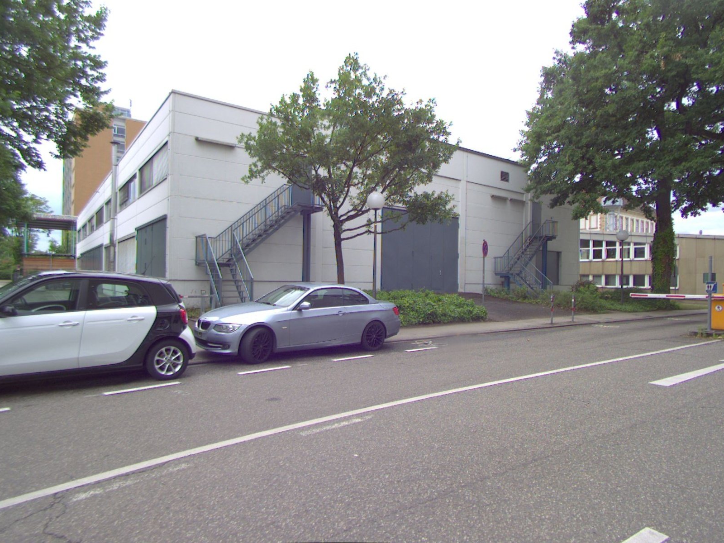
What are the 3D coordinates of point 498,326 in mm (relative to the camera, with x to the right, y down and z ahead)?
(4099, 1609, 13599)

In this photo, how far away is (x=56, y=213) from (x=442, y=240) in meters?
60.0

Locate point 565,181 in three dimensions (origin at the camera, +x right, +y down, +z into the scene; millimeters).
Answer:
(10323, -4393, 23205)

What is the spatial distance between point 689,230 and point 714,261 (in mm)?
3054

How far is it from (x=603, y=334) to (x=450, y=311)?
180 inches

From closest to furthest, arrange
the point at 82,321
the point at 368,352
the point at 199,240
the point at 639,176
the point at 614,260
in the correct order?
the point at 82,321, the point at 368,352, the point at 199,240, the point at 639,176, the point at 614,260

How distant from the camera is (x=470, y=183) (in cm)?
2655

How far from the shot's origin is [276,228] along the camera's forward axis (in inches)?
736

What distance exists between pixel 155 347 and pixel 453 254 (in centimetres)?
2110

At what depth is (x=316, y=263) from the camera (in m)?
20.1

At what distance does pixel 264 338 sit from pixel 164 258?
9.74m

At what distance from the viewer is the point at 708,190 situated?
27817mm

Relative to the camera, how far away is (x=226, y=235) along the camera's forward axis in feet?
57.1

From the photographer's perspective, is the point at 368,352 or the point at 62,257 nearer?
the point at 368,352

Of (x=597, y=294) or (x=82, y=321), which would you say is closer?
(x=82, y=321)

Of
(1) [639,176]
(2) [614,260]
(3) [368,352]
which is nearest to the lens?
(3) [368,352]

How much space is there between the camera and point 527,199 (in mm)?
29822

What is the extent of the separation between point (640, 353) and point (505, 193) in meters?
21.0

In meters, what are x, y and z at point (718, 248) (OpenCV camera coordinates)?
(28.79, -1.78, 37.43)

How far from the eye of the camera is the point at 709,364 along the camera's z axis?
8.02 m

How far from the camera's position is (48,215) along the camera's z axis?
69.8 m

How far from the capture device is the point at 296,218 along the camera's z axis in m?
19.3
